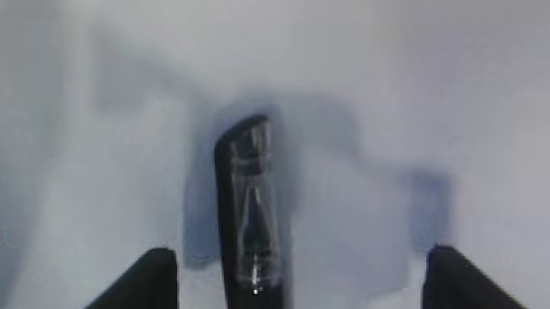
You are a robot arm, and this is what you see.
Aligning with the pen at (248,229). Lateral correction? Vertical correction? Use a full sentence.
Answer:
Before approaching the pen, the arm must first move 1.1 cm to the left and 1.0 cm up.
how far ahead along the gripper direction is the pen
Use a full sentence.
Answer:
Ignoring sideways offset, the pen is ahead of the fingertips along the gripper's axis by 0.7 cm.
